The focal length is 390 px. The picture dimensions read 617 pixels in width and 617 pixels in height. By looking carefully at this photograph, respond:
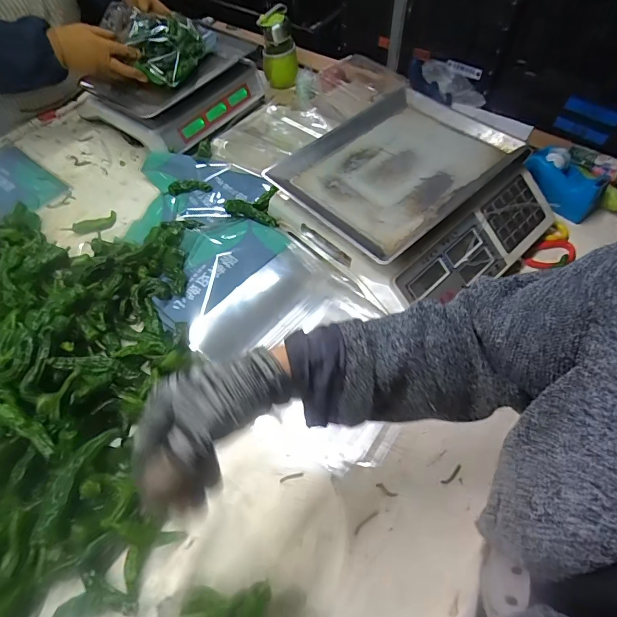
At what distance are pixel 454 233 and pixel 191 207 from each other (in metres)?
0.469

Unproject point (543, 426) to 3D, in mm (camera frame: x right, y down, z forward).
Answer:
(155, 78, 257)

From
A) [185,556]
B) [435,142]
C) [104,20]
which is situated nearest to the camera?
[185,556]

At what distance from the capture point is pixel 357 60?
836 mm

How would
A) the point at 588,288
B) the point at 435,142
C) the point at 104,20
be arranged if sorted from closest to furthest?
the point at 588,288, the point at 435,142, the point at 104,20

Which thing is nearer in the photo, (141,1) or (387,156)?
(387,156)

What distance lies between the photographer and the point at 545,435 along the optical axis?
0.829 ft

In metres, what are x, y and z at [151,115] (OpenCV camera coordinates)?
(-0.301, -0.371, 0.746)

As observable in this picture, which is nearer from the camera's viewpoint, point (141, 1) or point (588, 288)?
point (588, 288)

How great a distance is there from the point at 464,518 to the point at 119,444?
43.1 centimetres

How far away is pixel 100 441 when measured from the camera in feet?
1.533

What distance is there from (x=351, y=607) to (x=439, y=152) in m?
0.637

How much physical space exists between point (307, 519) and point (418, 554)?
0.130m

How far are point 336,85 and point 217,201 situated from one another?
1.192 ft

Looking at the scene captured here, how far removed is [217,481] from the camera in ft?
0.985

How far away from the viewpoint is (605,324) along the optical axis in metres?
0.201

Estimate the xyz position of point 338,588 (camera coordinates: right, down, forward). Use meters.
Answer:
(0.033, 0.309, 0.428)

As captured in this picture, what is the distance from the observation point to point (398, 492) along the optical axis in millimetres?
476

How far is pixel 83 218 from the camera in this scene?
2.434 ft

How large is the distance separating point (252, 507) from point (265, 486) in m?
0.027

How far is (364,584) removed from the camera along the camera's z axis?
0.429m

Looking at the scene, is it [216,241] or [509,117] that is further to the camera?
[509,117]

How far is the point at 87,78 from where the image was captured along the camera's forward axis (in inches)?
29.54
